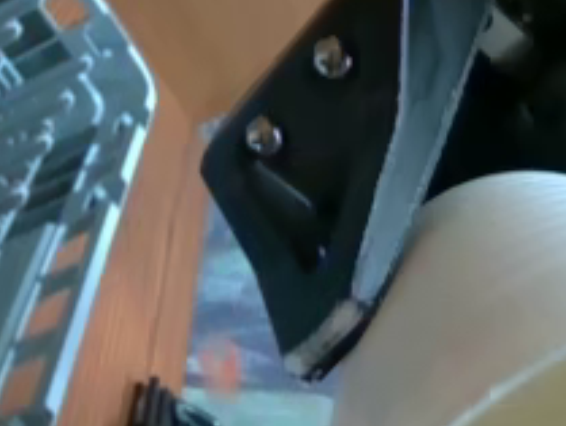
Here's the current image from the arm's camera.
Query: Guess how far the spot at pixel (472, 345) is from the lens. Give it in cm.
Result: 8.2
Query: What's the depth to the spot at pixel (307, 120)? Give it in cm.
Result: 15.1
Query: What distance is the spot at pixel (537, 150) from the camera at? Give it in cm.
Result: 17.6
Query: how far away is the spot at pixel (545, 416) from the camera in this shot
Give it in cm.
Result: 13.7
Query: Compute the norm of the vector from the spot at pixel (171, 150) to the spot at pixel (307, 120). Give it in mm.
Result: 740
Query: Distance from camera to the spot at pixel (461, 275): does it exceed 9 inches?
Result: No
